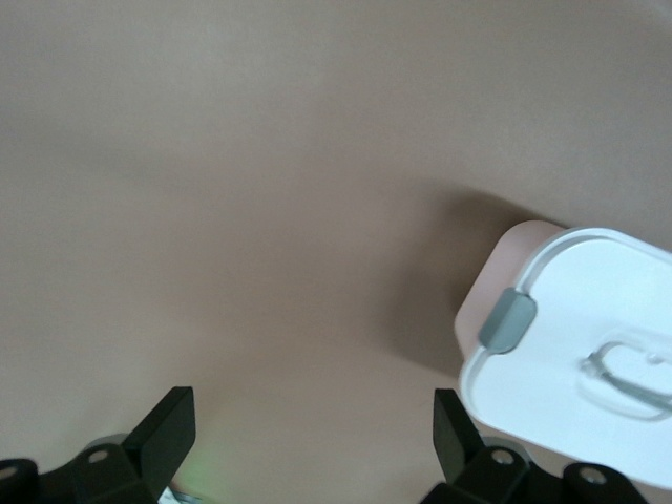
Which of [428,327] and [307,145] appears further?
[428,327]

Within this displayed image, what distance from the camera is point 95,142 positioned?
497 mm

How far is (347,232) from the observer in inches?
20.80

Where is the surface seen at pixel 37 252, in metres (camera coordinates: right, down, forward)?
(-0.407, -0.005, 0.544)

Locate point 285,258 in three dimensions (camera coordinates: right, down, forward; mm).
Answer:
(-72, 3, 541)

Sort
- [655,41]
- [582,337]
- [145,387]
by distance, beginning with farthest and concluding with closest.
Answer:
[145,387], [655,41], [582,337]

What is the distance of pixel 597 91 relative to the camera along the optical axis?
468mm

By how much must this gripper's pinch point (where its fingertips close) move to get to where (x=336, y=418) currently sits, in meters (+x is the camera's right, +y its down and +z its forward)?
(0.006, 0.186, 0.459)

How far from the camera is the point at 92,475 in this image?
9.7 centimetres

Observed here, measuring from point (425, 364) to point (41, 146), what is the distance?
1.908 ft

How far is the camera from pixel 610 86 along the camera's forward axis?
0.466 metres

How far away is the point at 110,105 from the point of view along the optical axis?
483mm

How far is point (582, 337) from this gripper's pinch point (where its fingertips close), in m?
0.345

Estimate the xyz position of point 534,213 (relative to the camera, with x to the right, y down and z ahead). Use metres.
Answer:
(0.249, -0.055, 0.516)

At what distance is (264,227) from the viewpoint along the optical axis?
20.80 inches

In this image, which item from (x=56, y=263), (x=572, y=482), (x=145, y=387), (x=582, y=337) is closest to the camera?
(x=572, y=482)

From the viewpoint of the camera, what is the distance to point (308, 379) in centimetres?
60.1

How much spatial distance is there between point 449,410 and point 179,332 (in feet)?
1.723

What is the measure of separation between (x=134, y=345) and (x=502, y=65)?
60.9 cm

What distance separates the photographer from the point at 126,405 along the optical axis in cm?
62.3

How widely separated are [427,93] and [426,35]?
0.062 meters

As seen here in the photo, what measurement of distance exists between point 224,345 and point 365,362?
8.12 inches

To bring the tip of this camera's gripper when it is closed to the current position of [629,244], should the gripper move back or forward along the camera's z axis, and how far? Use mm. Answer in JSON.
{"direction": "forward", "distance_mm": 208}

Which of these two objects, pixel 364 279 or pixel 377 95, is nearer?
pixel 377 95

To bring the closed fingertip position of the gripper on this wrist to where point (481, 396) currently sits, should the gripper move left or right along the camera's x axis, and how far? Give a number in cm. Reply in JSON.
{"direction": "right", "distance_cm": 15.9}

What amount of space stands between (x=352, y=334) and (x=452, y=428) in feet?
1.500

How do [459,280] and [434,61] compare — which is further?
[459,280]
